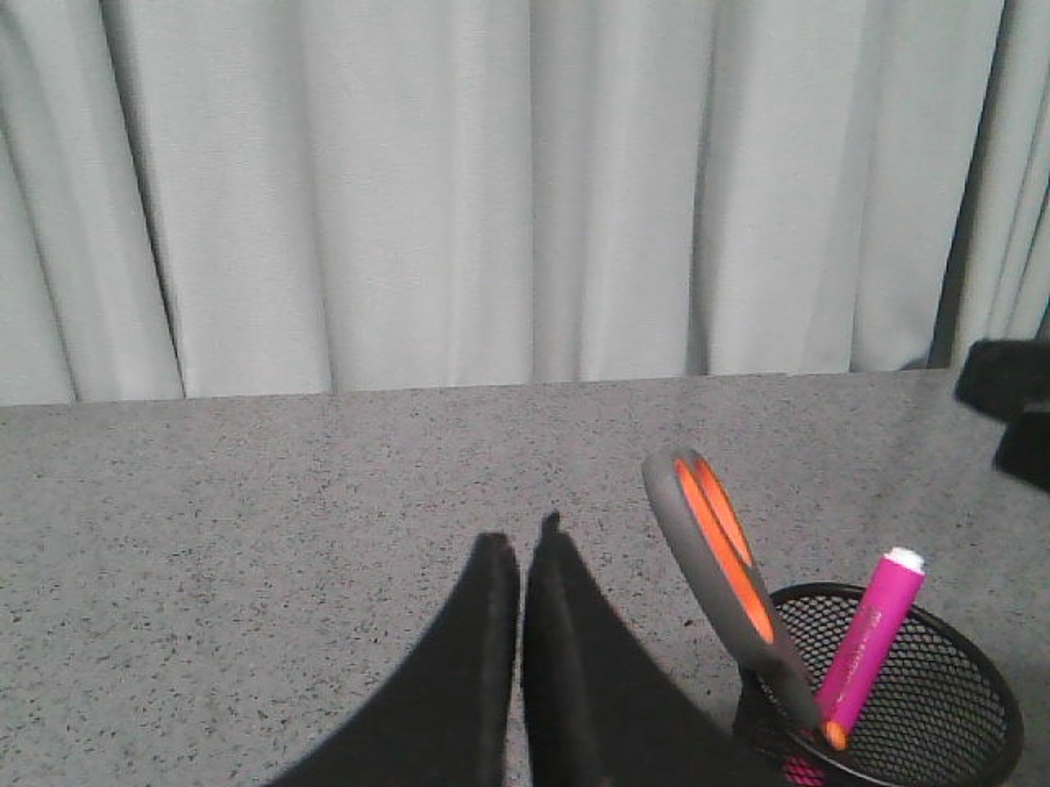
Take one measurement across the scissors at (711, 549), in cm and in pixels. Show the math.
Real size ≈ 9.3 cm
Edges: (666, 451), (786, 712)
Size in the image = √((786 − 666)² + (712 − 451)²) = 287 px
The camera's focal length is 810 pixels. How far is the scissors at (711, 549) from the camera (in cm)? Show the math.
Distance from the camera = focal length × real size / size in the image = 810 × 9.3 / 287 = 26.2 cm
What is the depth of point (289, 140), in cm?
53.8
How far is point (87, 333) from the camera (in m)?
0.569
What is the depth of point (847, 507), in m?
0.528
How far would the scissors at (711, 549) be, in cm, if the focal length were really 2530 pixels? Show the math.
Distance from the camera = focal length × real size / size in the image = 2530 × 9.3 / 287 = 82.0 cm
